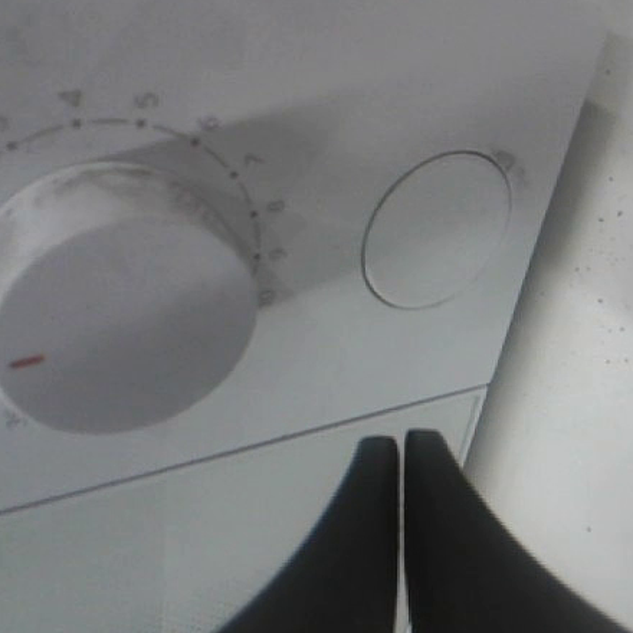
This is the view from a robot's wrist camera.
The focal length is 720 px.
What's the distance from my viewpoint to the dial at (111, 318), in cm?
9.4
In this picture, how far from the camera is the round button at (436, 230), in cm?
13.7
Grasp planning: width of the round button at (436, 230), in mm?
34
